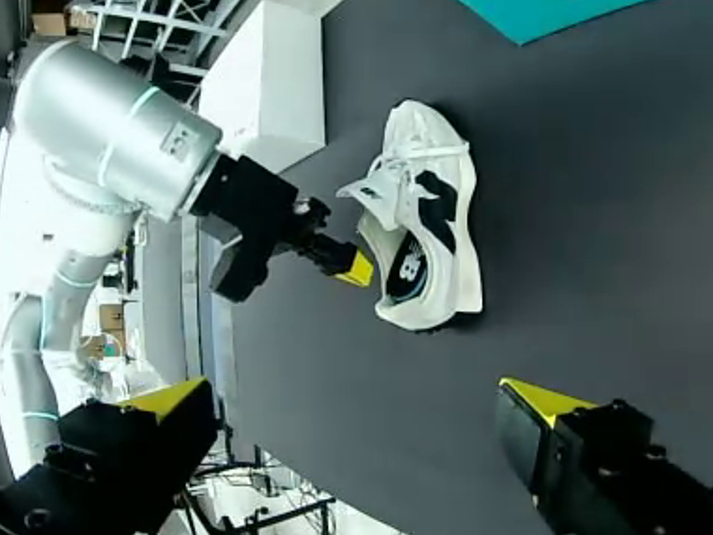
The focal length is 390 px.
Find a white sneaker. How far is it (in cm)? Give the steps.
Position in the image: (413, 192)
Edges: (360, 234), (471, 197)
Span in pixels = sqrt((471 - 360)**2 + (234 - 197)**2) = 117 px
Real span ~ 13.9 cm
Distance = focal length * real span / span in pixels = 390 * 13.9 / 117 = 46.3 cm
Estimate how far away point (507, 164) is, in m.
0.425
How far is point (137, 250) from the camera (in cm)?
328.2
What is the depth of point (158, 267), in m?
1.908
